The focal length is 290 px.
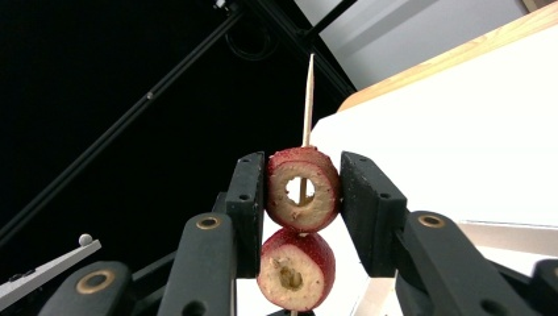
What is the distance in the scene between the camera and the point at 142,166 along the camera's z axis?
1117 mm

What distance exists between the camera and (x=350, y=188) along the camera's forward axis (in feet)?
0.30

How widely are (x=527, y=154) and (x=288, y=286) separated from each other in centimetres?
20.8

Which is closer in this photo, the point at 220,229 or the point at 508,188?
the point at 220,229

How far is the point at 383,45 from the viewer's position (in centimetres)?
158.6

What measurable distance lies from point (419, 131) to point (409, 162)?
49 millimetres

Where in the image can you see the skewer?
[308, 102]

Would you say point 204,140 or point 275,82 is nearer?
point 204,140

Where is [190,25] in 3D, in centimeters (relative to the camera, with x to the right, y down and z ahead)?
(-38.9, -58.1, 125.4)

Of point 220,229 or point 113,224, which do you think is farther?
point 113,224

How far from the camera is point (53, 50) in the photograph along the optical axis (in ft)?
3.31

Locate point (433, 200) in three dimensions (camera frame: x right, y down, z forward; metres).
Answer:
(0.131, 0.036, 0.240)

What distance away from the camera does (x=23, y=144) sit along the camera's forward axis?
0.95 metres

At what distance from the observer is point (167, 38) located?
120.1 centimetres

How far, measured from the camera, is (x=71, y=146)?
1.01 m

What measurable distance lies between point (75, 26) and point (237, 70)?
2.083 ft

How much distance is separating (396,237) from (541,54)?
30.8 cm

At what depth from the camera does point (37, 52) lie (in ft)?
3.25
